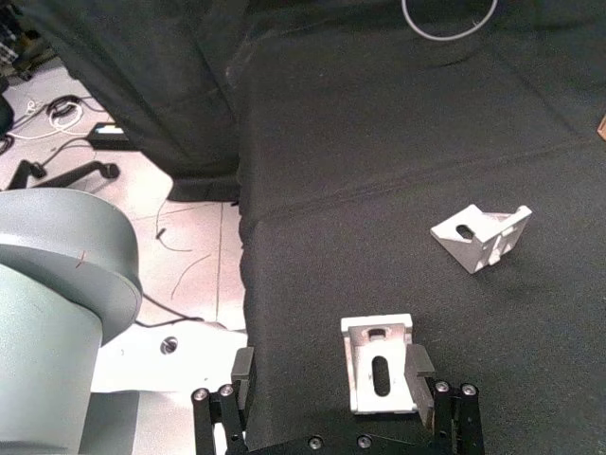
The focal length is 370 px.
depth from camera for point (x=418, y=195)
27.3 centimeters
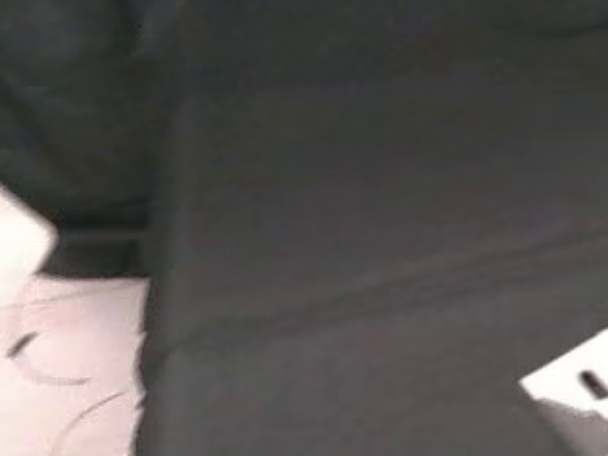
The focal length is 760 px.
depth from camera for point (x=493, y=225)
28.4 centimeters
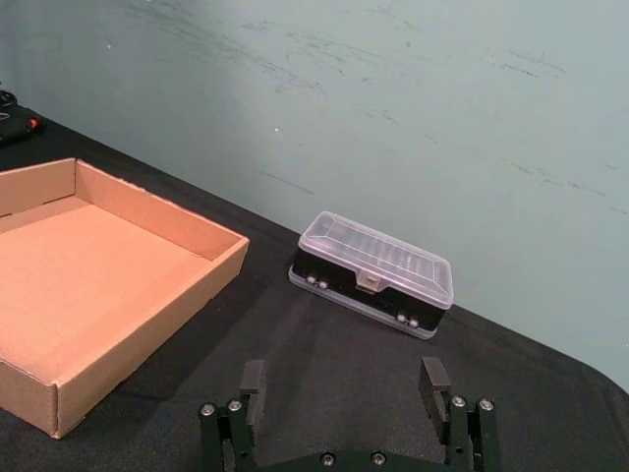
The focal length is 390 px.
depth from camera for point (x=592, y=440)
33.6 centimeters
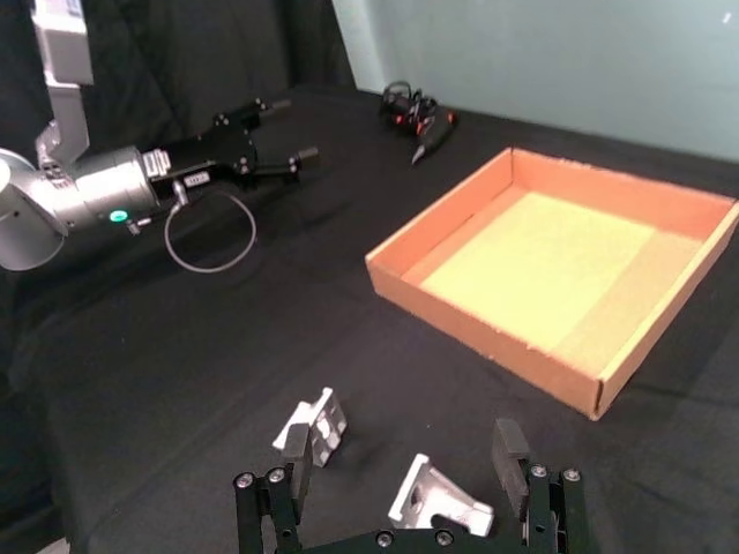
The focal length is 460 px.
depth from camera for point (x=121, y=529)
28.2 centimeters
